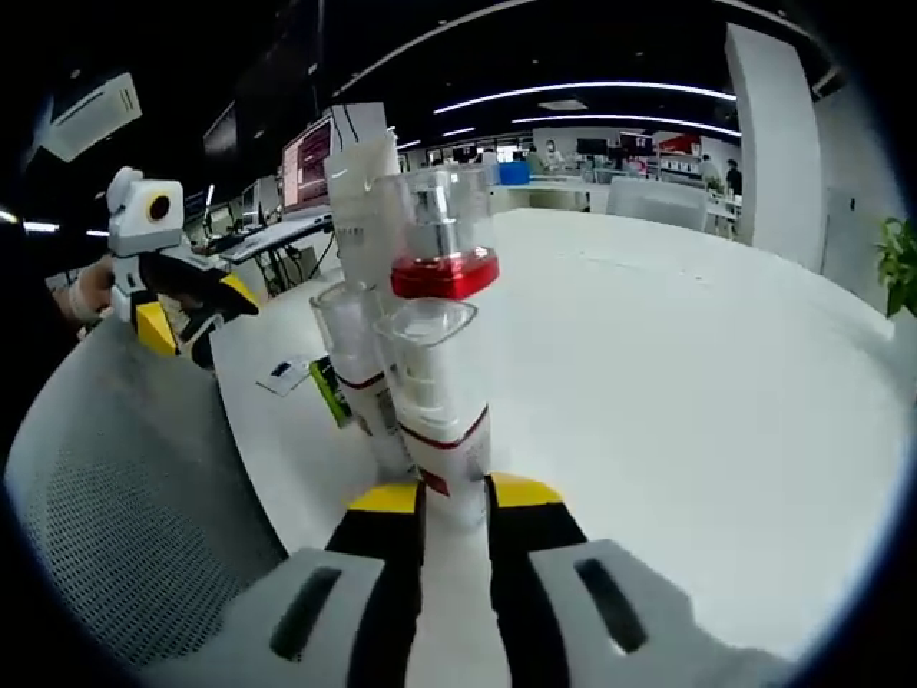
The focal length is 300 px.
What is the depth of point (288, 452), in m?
0.202
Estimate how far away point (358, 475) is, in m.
0.181
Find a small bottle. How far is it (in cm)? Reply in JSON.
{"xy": [427, 354], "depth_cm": 8.0}
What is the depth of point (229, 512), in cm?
15.9
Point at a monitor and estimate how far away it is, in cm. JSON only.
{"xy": [307, 151], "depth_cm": 57.9}
